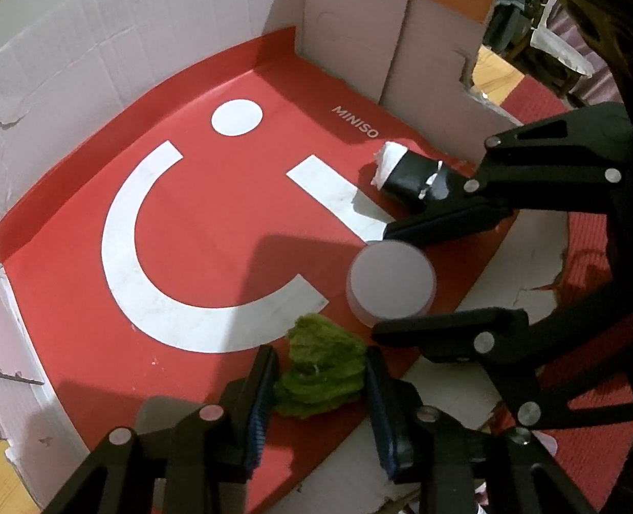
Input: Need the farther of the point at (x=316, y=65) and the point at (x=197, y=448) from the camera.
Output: point at (x=316, y=65)
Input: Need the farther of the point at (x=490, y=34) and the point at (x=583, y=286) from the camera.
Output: point at (x=490, y=34)
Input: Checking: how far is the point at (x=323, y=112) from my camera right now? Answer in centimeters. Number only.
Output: 19
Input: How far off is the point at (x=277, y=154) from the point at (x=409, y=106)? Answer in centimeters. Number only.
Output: 9
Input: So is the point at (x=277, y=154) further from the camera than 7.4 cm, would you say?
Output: Yes
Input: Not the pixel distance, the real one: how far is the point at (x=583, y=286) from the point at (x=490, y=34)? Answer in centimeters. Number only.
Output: 179
